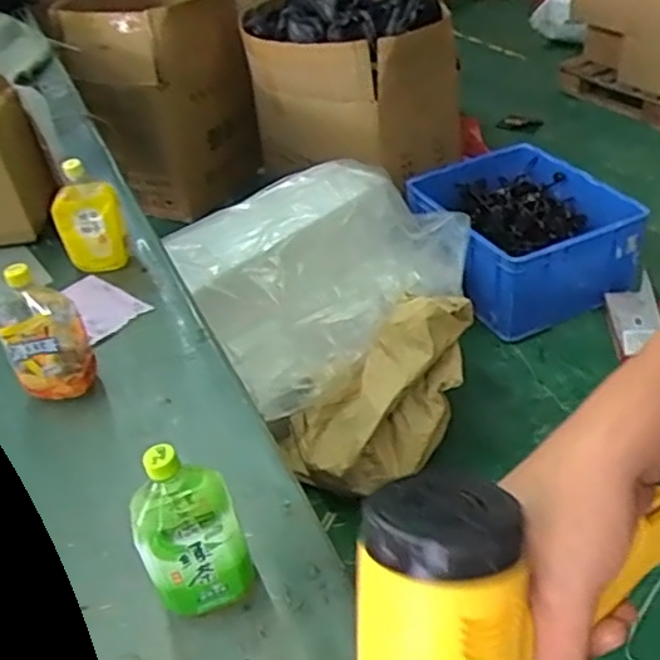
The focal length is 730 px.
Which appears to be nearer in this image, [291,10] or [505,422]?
[505,422]

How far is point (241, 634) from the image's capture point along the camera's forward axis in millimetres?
733

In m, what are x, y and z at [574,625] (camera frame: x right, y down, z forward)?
(0.109, 0.132, 0.325)

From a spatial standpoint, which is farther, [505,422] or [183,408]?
[505,422]

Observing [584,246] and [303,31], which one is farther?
[303,31]

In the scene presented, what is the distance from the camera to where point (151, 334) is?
1.169m

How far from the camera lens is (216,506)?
2.555ft

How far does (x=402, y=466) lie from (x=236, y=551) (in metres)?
0.964

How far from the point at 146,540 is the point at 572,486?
468 mm

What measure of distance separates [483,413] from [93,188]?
3.612 ft

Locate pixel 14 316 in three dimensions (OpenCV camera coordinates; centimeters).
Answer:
(-45.9, -1.9, 105.8)

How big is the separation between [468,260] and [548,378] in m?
0.393

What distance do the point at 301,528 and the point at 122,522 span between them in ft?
0.696

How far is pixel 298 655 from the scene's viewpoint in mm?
709

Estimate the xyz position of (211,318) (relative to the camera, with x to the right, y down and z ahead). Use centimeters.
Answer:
(-30.9, -3.1, 190.1)

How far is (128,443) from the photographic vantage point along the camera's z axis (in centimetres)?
96.3

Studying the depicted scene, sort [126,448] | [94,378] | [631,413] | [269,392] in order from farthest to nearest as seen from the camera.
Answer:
[269,392], [94,378], [126,448], [631,413]

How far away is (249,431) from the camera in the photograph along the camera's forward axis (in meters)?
0.958

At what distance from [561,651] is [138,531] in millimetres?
455

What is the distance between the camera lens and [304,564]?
0.797 meters

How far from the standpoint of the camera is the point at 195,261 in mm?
1950

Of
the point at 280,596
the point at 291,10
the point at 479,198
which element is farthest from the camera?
the point at 291,10

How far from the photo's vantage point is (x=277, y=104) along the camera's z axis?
270.0cm
